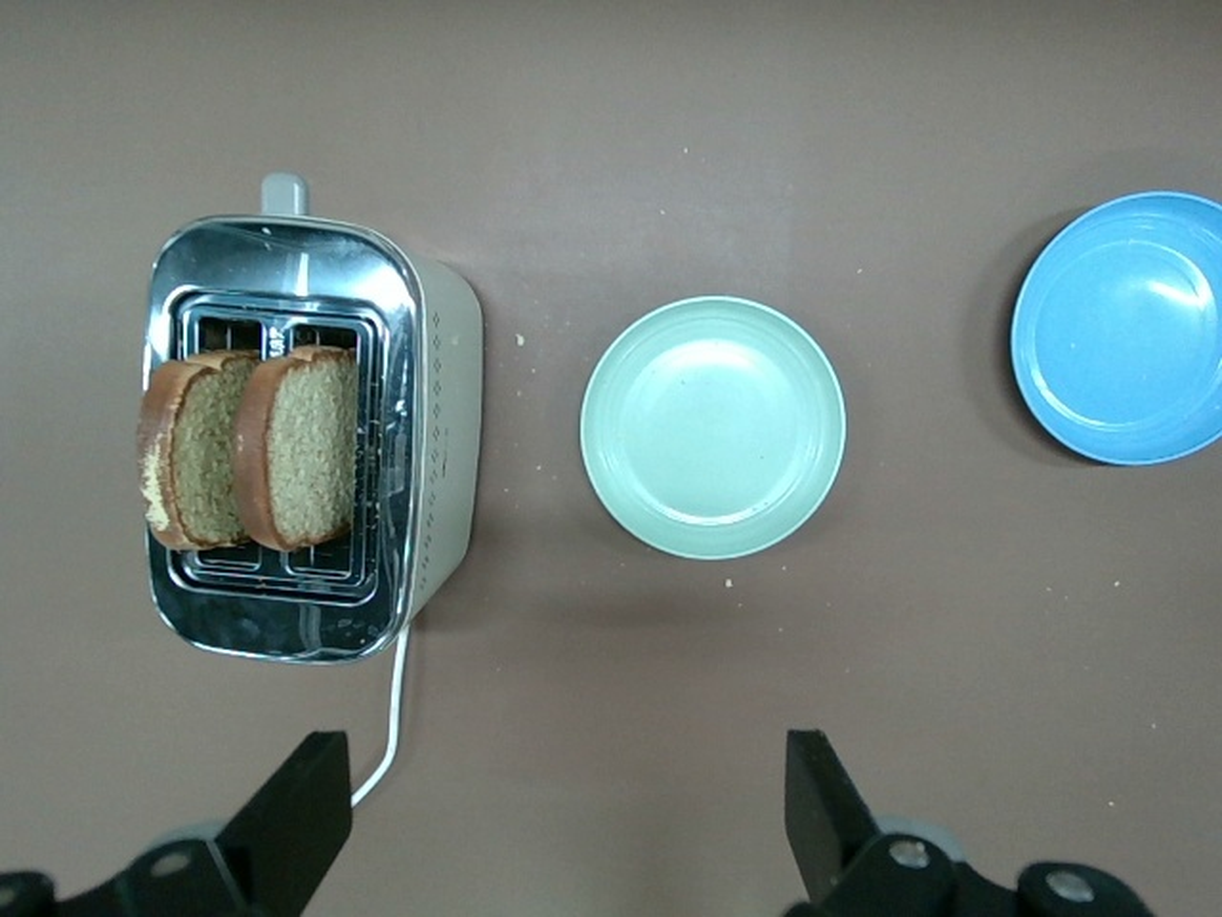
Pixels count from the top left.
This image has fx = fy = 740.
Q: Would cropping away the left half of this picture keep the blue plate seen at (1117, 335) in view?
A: Yes
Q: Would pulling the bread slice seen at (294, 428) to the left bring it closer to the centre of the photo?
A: No
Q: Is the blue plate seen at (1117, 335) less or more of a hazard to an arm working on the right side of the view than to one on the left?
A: More
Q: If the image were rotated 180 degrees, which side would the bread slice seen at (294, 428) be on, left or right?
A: Right
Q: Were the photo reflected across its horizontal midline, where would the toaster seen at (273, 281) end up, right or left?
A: Left
